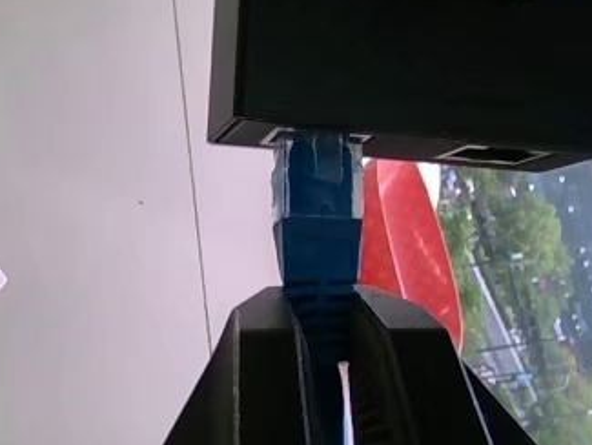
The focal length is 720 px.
What depth does the camera see the surface at <243, 331> at in inches? No need to be exact. Answer: 3 inches
How far is the surface at <330, 221> beyond the surface at <434, 444> as seen from the camera in inches? No need to be exact. Answer: 1 inch
From the camera, how far is the surface at <316, 90> in inches? No need to be exact. Answer: 4 inches
Roughly how far is the surface at <434, 444> from the surface at <390, 132> in the actual scene in inches? No need to be exact. Answer: 2 inches
As seen in the photo, which lies farther from the camera: the surface at <255, 108> or the surface at <441, 444>? Answer: the surface at <255, 108>
Find the real distance, not the image one, between the surface at <441, 444> and the surface at <255, 108>. Give it in inches. No need to be exact. Answer: 2 inches
If I'm looking through this camera, how far away is the surface at <390, 132> in inches? No need to be exact. Answer: 4 inches
